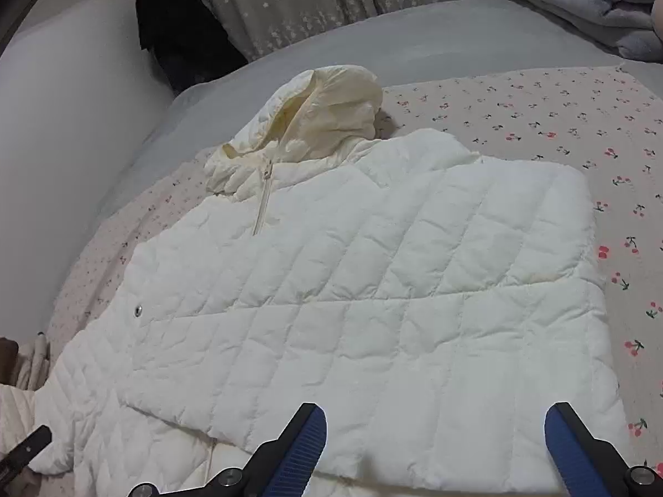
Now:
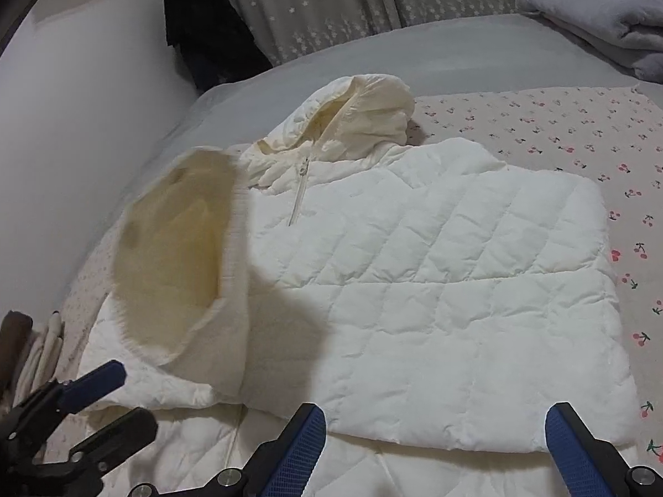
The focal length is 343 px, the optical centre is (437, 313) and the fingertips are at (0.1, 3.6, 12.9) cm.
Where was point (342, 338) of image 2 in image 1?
[301, 364]
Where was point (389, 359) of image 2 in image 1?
[351, 387]
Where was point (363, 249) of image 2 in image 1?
[321, 263]
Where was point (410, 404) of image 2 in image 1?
[373, 439]
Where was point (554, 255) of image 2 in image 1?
[531, 264]
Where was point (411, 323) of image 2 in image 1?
[374, 346]
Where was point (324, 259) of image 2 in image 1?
[282, 275]
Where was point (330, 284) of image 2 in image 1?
[288, 303]
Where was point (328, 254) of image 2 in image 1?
[286, 270]
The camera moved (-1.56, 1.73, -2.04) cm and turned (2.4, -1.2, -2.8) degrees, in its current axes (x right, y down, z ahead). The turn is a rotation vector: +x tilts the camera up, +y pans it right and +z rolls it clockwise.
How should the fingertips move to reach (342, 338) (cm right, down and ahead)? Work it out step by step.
Same point in image 1: (301, 364)
Lens distortion: too large to triangulate
Estimated depth ≈ 19.6 cm
Right of the camera ≈ -5.6 cm
Down from the camera ≈ 1.5 cm
Offset = (right, down, depth) - fingertips = (-5.6, 1.5, 19.6) - (0.1, 3.6, 12.9) = (-5.7, -2.1, 6.7) cm
Between the fingers? no
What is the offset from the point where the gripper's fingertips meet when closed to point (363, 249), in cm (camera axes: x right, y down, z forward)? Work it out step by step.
Same point in image 1: (321, 263)
Lens distortion: too large to triangulate
Estimated depth ≈ 22.4 cm
Right of the camera ≈ -5.0 cm
Down from the camera ≈ -4.3 cm
Offset = (right, down, depth) - fingertips = (-5.0, -4.3, 22.4) - (0.1, 3.6, 12.9) = (-5.1, -7.9, 9.5) cm
Between the fingers? no
